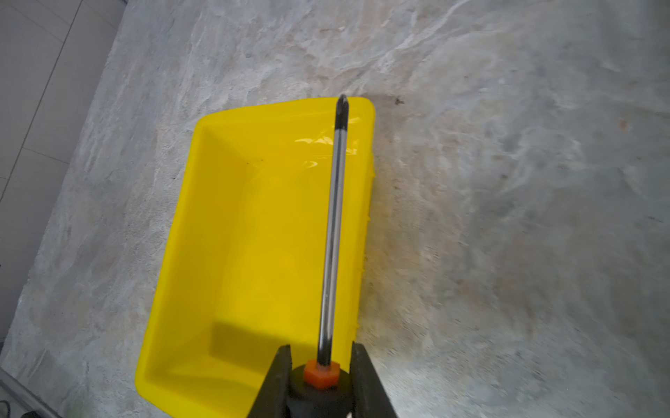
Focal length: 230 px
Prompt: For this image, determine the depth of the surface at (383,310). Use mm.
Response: 215 mm, roughly.

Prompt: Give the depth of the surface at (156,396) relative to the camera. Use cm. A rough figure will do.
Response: Roughly 19 cm.

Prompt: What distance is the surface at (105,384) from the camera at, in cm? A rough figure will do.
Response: Close to 31 cm.

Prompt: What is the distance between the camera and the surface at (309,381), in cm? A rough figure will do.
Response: That's 7 cm.

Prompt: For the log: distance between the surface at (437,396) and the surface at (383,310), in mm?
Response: Best guess: 71 mm.

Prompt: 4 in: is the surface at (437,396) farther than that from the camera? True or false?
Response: true

